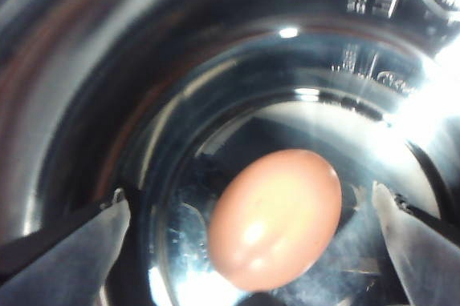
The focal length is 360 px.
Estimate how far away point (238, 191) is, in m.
0.131
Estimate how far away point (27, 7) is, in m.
0.108
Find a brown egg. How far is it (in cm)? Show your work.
Location: (276, 215)
Edges: (227, 279), (323, 159)
Apparent size = sqrt((323 - 227)^2 + (279 - 159)^2) = 154 px
Actual size: about 5.5 cm
Distance = focal length * actual size / apparent size = 360 * 5.5 / 154 = 12.9 cm
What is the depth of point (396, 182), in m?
0.186
